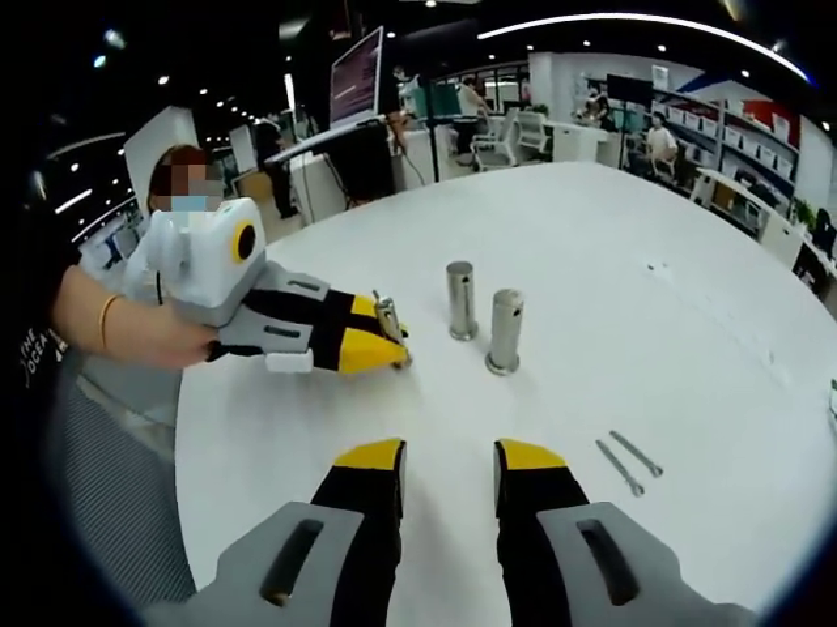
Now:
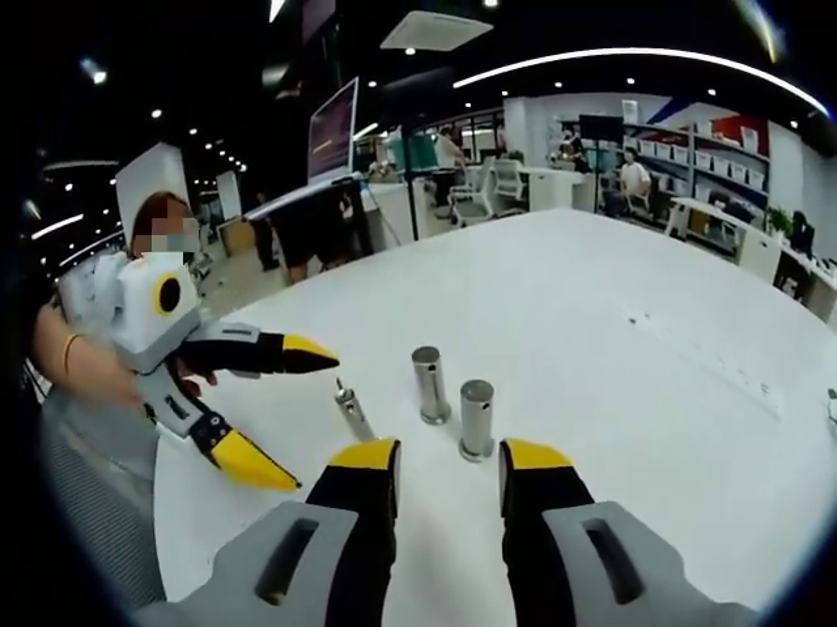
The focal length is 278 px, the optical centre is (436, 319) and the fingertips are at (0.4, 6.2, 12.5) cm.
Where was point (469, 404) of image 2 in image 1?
[500, 310]
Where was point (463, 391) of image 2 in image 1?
[495, 298]
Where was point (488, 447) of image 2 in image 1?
[514, 362]
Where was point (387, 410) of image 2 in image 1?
[417, 328]
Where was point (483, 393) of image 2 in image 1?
[514, 299]
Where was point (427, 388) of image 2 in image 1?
[458, 302]
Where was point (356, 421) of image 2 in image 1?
[392, 326]
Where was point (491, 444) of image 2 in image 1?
[516, 360]
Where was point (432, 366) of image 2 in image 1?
[465, 278]
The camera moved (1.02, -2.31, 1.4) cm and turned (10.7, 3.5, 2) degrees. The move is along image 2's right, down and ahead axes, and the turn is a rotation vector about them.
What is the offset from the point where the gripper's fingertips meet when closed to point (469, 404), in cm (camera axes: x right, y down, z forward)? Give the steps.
Match in image 1: (500, 310)
Lens distortion: too large to triangulate
Estimated depth: about 15.2 cm
Right of the camera: about 1.9 cm
Down from the camera: about 4.9 cm
Offset = (right, down, depth) - fingertips = (1.9, 4.9, 15.2) - (0.4, 6.2, 12.5) = (1.5, -1.3, 2.7) cm
Between the fingers? no
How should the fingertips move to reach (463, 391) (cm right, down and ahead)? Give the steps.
Match in image 1: (495, 298)
Lens distortion: small
Without the rotation = (495, 298) rotated by (-10.7, -3.5, -2) degrees = (478, 348)
Shift in y = 348 - 391 = -43 px
Pixels from centre = 348 - 319 = 29 px
Depth = (focal length * move down - pixels from centre * move ahead) / shift = (278 * (-2.31) - 29 * 1.4) / (-43) = (-642.18 - 40.6) / (-43) = -682.78 / (-43) = 15.9 cm
Right of the camera = (x - centre x) * depth / focal length = (463 - 436) * 15.9 / 278 = 1.5 cm
Down from the camera = (y - centre y) * depth / focal length = (391 - 319) * 15.9 / 278 = 4.1 cm
Offset = (right, down, depth) - fingertips = (1.5, 4.1, 15.9) - (0.4, 6.2, 12.5) = (1.1, -2.1, 3.4) cm
Between the fingers? no
